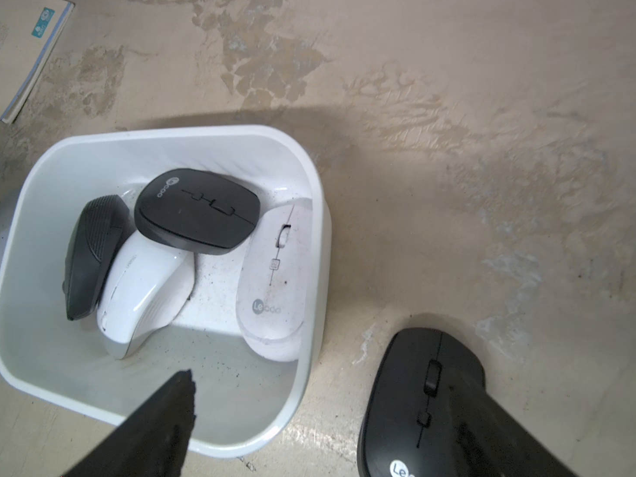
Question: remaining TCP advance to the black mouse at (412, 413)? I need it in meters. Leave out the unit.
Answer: 0.037

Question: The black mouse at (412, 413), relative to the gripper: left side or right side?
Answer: right

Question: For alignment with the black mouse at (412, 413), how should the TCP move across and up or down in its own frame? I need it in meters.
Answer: 0.050 right, then 0.069 down

